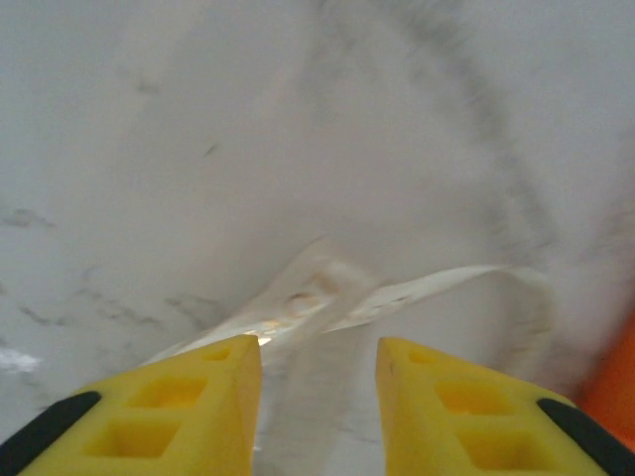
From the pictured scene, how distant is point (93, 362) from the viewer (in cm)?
12.6

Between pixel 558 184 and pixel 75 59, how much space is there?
171mm

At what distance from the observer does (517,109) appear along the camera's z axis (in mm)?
140

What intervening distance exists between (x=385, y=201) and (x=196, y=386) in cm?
9.0

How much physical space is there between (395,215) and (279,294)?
4.9cm

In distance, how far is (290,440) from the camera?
0.489 ft

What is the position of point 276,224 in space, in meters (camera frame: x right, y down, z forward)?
(-0.013, -0.004, 0.130)

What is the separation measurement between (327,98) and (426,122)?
0.117ft

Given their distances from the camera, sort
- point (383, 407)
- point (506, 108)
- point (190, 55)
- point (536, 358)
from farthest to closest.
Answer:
point (536, 358), point (506, 108), point (190, 55), point (383, 407)

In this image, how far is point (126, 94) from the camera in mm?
112

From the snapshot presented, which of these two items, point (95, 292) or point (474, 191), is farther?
point (474, 191)

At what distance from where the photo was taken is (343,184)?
0.433ft

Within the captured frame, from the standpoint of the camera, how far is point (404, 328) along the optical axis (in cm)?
14.9

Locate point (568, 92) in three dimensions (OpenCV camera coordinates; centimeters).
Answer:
(9.4, -5.4, 14.4)

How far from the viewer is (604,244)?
0.533ft

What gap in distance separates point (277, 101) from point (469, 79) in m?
0.068

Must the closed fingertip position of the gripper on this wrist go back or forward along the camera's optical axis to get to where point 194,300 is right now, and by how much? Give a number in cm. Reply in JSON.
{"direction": "forward", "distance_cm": 3.4}

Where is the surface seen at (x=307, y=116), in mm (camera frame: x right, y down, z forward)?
(-3, -38, 125)

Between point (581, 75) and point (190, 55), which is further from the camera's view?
point (581, 75)

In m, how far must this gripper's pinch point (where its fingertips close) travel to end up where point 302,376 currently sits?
0.054

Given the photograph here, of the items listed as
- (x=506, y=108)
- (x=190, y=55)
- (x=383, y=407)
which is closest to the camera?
(x=383, y=407)

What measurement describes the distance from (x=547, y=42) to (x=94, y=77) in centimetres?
15.0

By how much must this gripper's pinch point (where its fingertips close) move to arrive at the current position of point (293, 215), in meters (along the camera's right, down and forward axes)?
(-0.009, -0.037, 0.035)

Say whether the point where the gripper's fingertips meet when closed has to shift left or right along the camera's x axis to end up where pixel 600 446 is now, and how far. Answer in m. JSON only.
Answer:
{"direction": "right", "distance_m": 0.039}

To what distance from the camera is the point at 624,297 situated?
0.171 m

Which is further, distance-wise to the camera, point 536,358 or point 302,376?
point 536,358

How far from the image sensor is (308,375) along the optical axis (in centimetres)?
14.5
